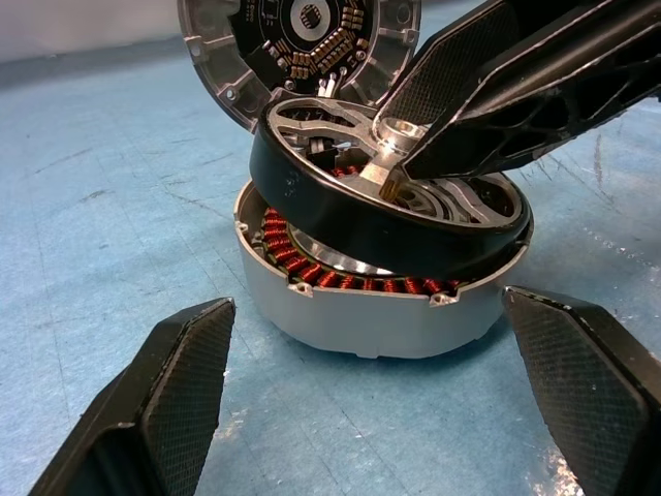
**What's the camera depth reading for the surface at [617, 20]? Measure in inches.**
~3.0 in

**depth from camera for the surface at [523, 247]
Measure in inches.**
~4.6 in

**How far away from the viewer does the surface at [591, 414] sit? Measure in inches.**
~2.7 in

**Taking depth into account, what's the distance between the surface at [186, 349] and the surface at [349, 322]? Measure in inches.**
~1.8 in

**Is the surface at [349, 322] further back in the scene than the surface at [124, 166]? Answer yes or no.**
no

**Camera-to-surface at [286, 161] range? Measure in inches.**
~3.8 in

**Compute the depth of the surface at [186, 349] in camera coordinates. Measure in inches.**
~3.0 in

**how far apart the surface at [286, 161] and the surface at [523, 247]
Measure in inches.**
~2.8 in

